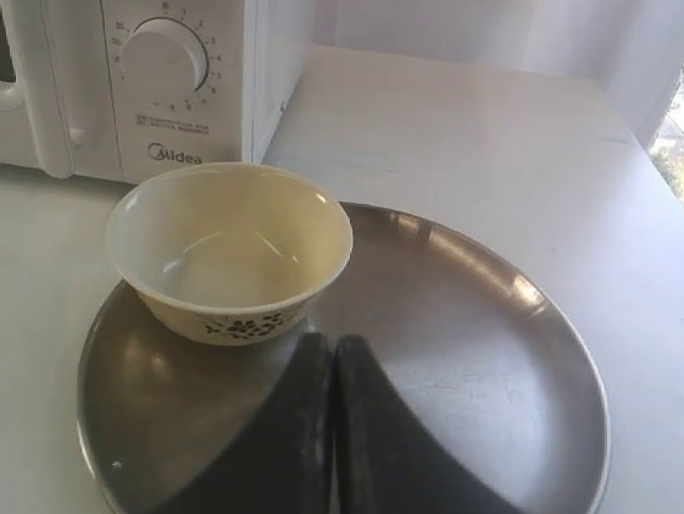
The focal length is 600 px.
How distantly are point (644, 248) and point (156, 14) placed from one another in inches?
15.05

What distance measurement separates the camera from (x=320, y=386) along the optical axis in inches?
3.77

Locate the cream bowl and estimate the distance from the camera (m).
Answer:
(231, 249), 0.374 m

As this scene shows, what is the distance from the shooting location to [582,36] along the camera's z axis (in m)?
0.755

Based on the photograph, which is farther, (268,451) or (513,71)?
(513,71)

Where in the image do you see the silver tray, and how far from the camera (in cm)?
(465, 357), 34.7 cm

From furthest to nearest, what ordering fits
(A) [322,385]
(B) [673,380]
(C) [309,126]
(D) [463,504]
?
1. (C) [309,126]
2. (B) [673,380]
3. (A) [322,385]
4. (D) [463,504]

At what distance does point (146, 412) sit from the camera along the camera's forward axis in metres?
0.293

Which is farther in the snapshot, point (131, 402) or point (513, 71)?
point (513, 71)

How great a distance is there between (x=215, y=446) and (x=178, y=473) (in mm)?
20

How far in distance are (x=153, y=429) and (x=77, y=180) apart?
0.774 feet

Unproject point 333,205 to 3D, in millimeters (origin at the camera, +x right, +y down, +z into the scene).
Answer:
(-5, -30, 354)

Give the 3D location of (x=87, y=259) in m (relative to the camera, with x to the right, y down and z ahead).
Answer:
(-0.162, 0.001, 0.381)

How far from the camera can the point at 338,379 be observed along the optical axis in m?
0.098

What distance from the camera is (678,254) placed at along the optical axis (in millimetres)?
465

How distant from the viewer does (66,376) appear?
1.024ft

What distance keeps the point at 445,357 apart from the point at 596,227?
211 mm

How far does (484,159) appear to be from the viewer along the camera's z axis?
1.799 feet

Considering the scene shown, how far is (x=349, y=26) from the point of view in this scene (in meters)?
0.786
